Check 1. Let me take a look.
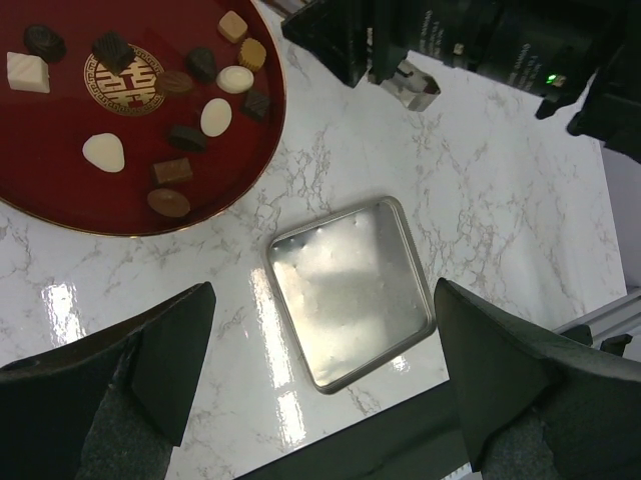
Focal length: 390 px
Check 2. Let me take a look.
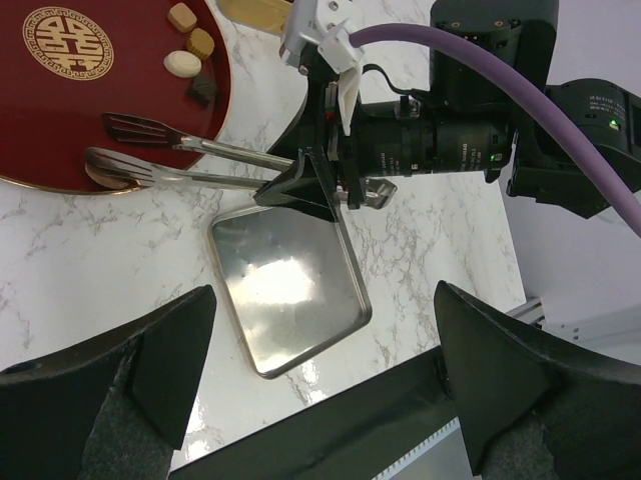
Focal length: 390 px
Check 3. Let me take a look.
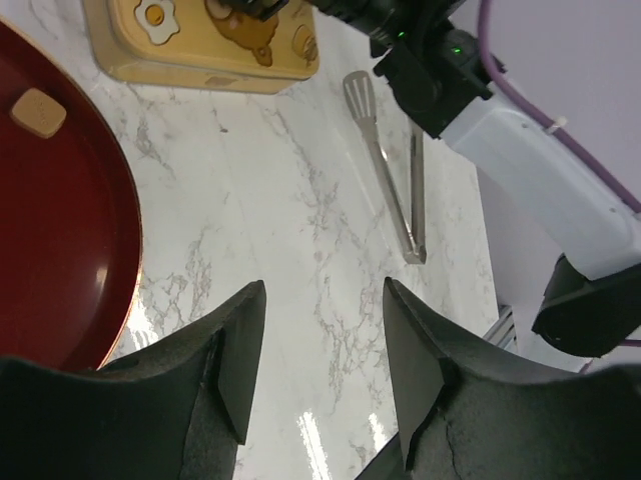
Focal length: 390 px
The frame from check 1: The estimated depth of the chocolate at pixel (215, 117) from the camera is 38.3 centimeters.
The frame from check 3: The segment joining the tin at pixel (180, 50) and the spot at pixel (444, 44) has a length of 19.6 centimeters.
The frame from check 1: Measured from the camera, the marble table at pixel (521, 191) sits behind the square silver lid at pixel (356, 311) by 14.6 centimeters.
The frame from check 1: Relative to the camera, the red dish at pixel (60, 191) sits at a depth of 33.6 centimeters.
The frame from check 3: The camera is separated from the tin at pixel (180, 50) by 27.7 centimeters.
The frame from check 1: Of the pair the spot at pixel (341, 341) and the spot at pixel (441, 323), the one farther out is the spot at pixel (341, 341).
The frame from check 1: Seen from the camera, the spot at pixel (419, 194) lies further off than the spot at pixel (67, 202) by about 17.9 centimeters.
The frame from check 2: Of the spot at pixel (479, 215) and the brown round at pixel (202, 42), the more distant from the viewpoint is the spot at pixel (479, 215).
